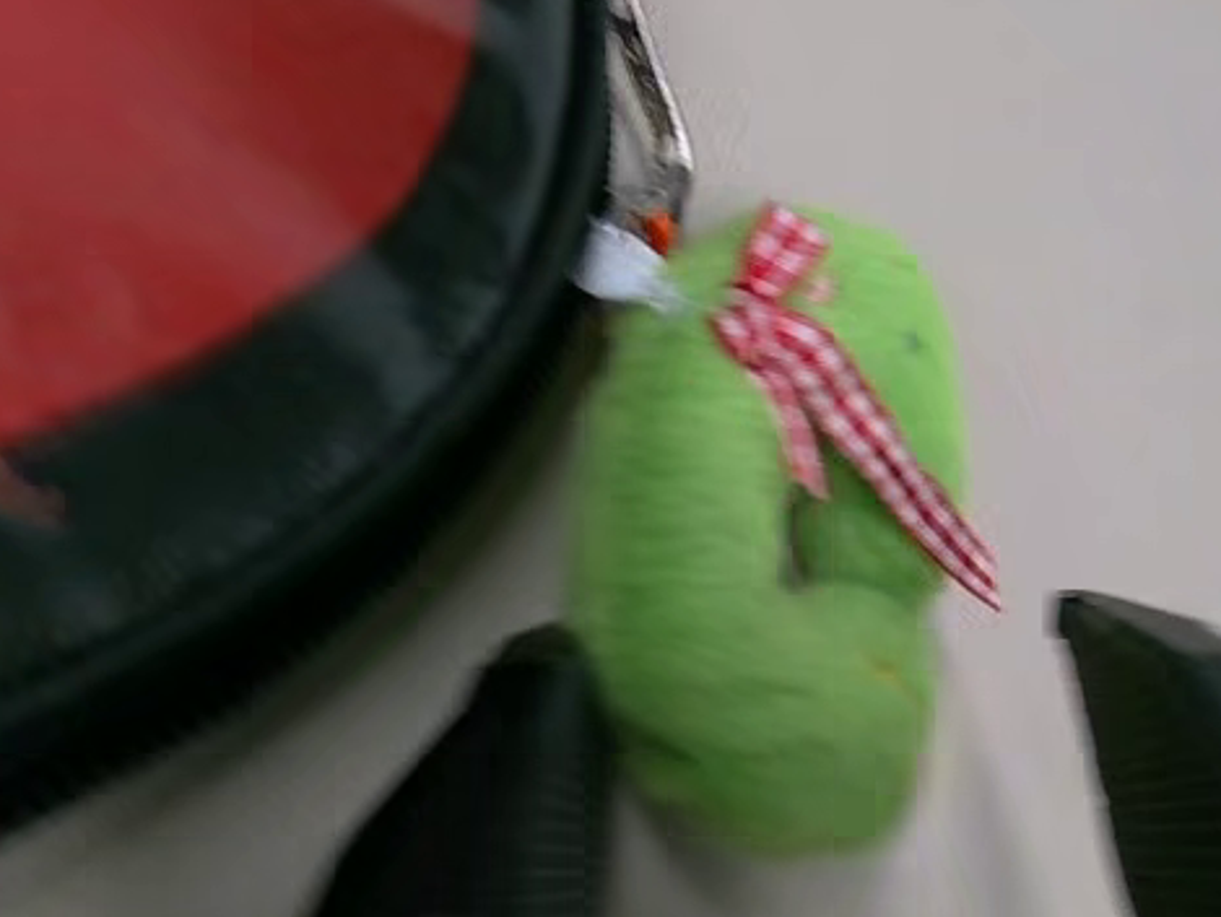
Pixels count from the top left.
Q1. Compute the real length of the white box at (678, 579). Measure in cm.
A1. I don't see a white box.

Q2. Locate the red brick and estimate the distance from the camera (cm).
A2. This photo doesn't show any red brick.

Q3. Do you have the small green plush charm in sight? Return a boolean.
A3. True

